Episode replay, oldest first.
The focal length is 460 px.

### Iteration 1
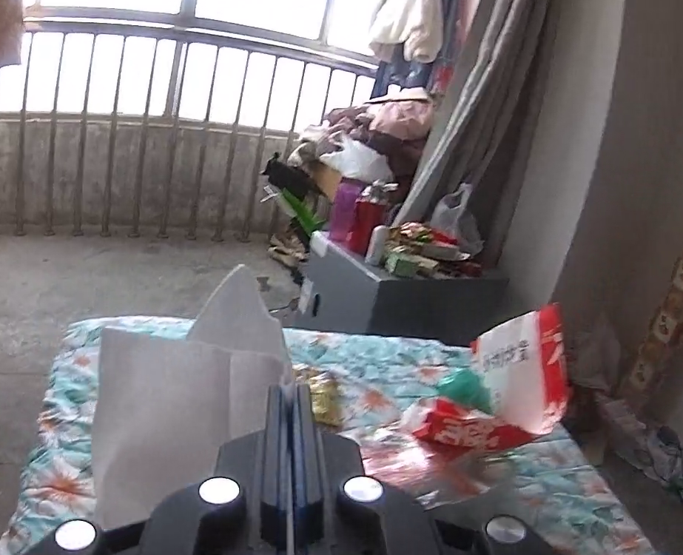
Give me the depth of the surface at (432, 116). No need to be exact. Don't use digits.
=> six feet
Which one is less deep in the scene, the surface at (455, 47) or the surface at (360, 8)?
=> the surface at (455, 47)
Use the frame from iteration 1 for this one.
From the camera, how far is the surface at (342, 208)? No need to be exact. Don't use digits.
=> four feet
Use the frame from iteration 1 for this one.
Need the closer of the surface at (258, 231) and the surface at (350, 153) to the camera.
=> the surface at (350, 153)

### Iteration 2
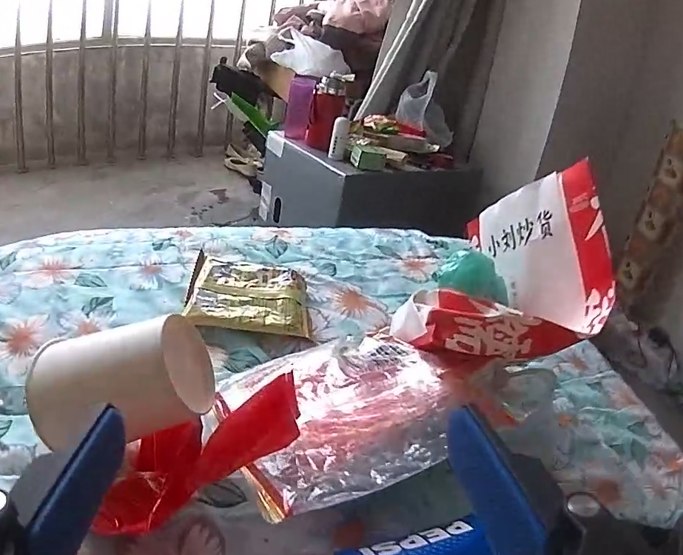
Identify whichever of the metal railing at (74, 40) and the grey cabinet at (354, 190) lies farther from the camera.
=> the metal railing
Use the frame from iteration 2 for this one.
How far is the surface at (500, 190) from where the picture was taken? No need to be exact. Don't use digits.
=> five feet
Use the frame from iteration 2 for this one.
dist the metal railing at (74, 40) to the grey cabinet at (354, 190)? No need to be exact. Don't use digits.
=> five feet
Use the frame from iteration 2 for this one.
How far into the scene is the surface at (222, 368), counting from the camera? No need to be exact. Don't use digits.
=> one foot
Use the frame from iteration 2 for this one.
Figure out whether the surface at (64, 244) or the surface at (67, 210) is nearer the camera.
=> the surface at (64, 244)
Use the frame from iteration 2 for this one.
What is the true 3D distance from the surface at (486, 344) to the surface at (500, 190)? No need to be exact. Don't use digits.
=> four feet
